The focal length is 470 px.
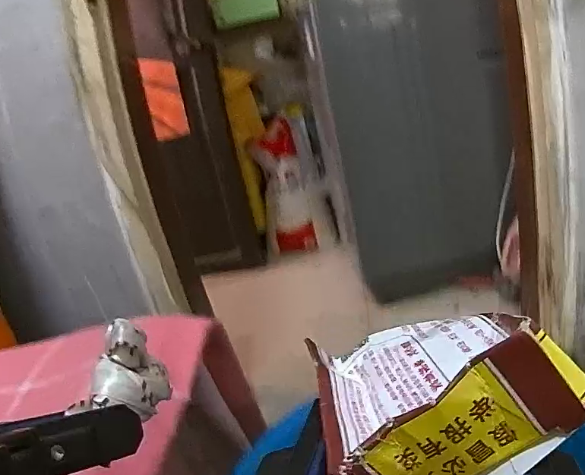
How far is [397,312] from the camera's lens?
3.630 ft

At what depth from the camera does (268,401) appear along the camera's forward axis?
94.8 centimetres

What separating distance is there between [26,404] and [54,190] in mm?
492

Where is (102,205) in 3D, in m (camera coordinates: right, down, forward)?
(-0.306, -0.056, 0.704)

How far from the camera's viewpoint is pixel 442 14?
0.893 m

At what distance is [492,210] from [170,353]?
93.8 centimetres

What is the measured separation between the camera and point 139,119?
2.414 ft

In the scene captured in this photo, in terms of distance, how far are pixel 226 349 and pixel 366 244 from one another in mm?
759

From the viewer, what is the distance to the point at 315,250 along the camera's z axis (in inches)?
62.08

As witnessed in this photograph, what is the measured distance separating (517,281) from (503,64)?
1.663ft

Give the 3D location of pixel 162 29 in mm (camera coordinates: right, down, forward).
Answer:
(-438, -649, 1338)

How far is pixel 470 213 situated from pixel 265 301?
63.2 cm

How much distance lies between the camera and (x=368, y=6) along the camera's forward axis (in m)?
0.890

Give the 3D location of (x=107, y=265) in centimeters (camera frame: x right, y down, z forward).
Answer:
(-31.3, 3.9, 73.9)

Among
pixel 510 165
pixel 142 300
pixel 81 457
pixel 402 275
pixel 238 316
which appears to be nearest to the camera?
pixel 81 457

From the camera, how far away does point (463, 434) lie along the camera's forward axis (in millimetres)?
79

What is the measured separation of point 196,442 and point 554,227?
2.192ft

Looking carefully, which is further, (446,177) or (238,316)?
(238,316)

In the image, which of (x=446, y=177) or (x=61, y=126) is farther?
(x=446, y=177)

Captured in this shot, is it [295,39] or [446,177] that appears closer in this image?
[446,177]

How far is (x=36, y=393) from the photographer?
11.48 inches

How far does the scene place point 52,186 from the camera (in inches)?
27.20

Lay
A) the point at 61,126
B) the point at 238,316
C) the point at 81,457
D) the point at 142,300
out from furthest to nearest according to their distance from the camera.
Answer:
the point at 238,316 → the point at 142,300 → the point at 61,126 → the point at 81,457
